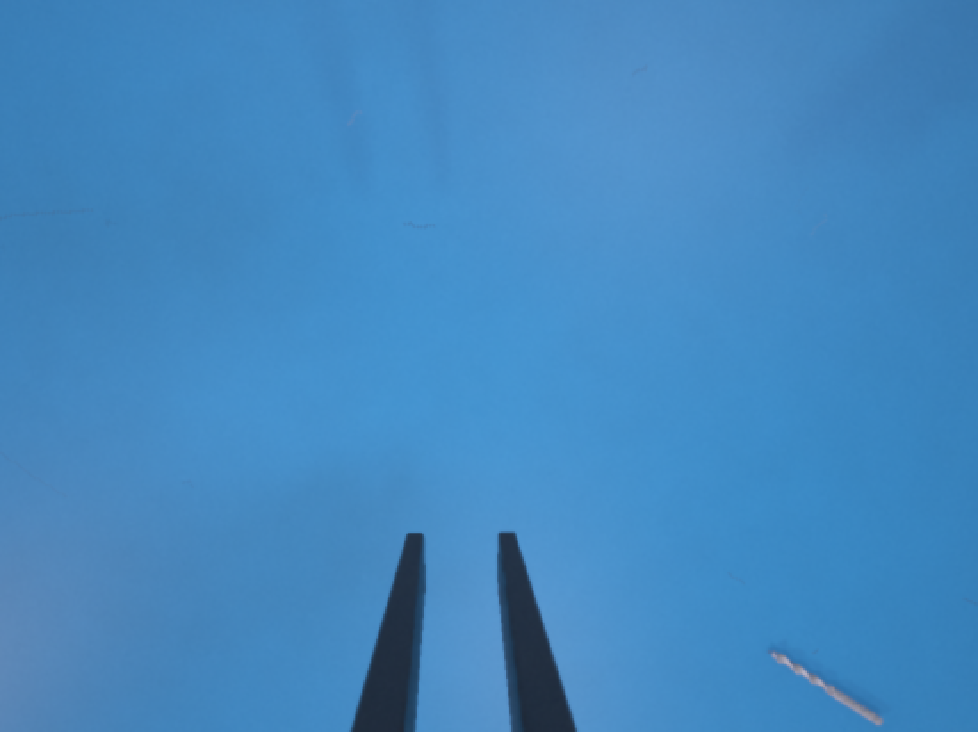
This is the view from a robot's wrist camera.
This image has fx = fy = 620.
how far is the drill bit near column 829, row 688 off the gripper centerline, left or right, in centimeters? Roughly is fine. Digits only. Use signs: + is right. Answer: 13
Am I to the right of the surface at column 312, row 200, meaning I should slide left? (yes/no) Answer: Yes.
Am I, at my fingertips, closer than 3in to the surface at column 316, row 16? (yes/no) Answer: No.
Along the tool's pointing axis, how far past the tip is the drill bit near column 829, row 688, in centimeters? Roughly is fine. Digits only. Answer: 6
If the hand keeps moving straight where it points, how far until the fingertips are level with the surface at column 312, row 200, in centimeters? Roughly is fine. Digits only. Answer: 6
